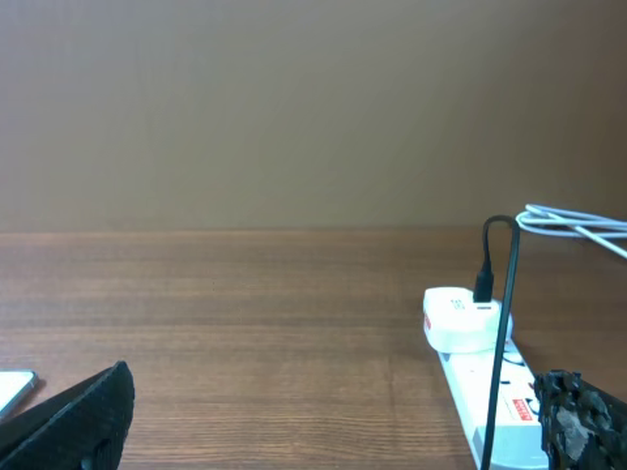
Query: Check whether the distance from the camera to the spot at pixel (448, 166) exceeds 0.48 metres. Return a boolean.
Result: True
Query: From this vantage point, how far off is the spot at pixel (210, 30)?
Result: That's 0.534 metres.
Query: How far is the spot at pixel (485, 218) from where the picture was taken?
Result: About 0.644 metres from the camera.
